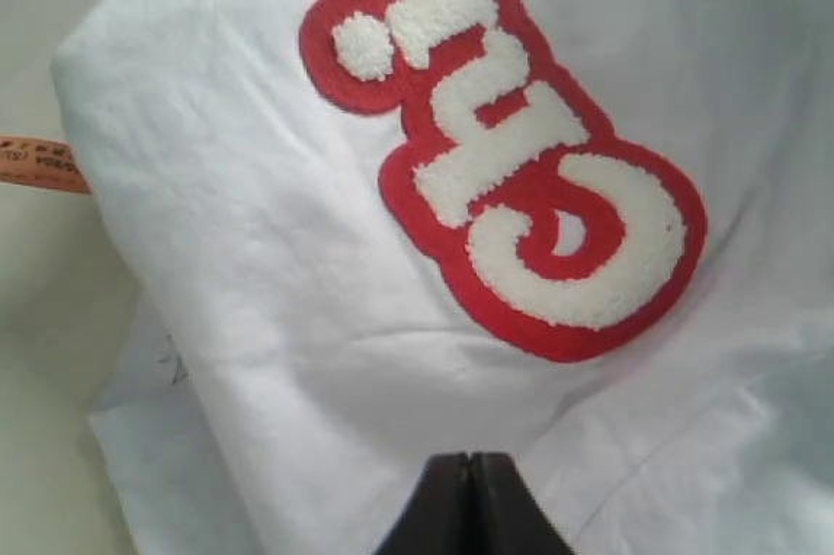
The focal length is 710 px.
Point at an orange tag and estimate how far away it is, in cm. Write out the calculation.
Location: (31, 160)
Edges: (41, 186), (48, 142)
Apparent size = √((48 − 41)² + (186 − 142)²) = 45 px
Actual size ≈ 1.7 cm
Depth = focal length × actual size ÷ apparent size = 710 × 1.7 ÷ 45 = 26.8 cm
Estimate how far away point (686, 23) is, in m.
0.240
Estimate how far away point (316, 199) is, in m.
0.195
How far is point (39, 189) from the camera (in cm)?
26.3
